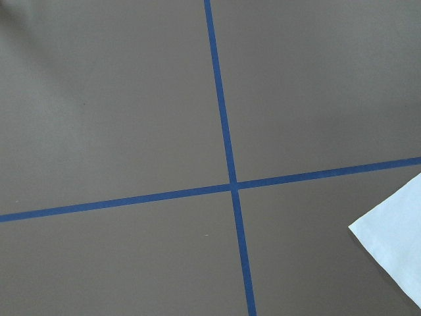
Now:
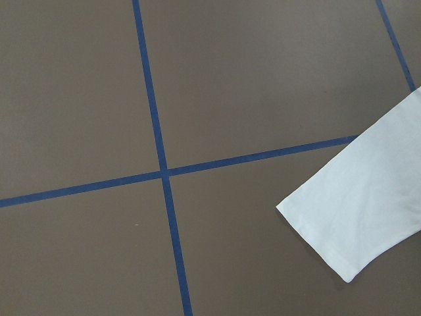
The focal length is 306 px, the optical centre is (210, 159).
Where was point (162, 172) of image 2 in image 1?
[232, 184]
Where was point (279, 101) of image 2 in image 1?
[354, 115]
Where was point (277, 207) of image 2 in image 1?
[349, 227]
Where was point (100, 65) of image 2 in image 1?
[175, 79]
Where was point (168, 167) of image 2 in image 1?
[238, 180]
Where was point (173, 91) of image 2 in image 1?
[244, 104]
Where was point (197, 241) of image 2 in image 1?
[265, 257]
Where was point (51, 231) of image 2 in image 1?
[128, 236]
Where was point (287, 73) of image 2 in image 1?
[364, 86]
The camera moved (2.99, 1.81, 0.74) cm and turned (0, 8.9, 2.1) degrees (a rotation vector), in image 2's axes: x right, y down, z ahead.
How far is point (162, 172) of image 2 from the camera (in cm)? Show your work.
Match in image 1: (232, 184)
Lens distortion: small
Corrected for the turn = (232, 184) rotated by (0, -8.9, -2.1) degrees = (185, 184)
Disparity in x = 185 − 162 = 23 px
Pixels from centre = 185 − 210 = -25 px
Depth = (focal length × move right − pixels from centre × move ahead) / disparity = (306 × 2.99 − (-25) × 0.74) / 23 = (914.94 − (-18.5)) / 23 = 933.44 / 23 = 40.6 cm
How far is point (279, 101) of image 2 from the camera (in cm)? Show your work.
Match in image 1: (354, 115)
Lens distortion: small
Corrected for the turn = (354, 115) rotated by (0, -8.9, -2.1) degrees = (298, 113)
Disparity in x = 298 − 279 = 19 px
Pixels from centre = 298 − 210 = 88 px
Depth = (focal length × move right − pixels from centre × move ahead) / disparity = (306 × 2.99 − 88 × 0.74) / 19 = (914.94 − 65.12) / 19 = 849.82 / 19 = 44.7 cm
